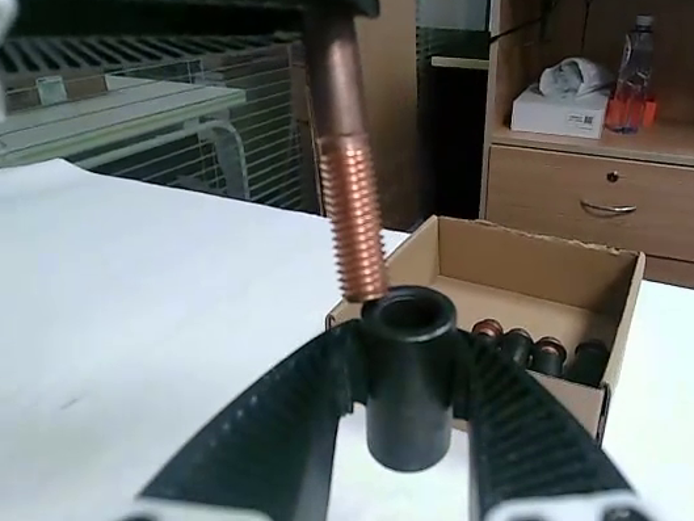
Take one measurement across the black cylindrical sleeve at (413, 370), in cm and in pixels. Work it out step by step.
Actual size ~ 4.5 cm
Endpoints: (409, 286), (418, 471)
Size in the image = sqrt((418 - 409)**2 + (471 - 286)**2) = 185 px
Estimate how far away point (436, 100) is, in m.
1.752
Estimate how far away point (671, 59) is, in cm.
126.9
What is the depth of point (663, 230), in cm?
116.9
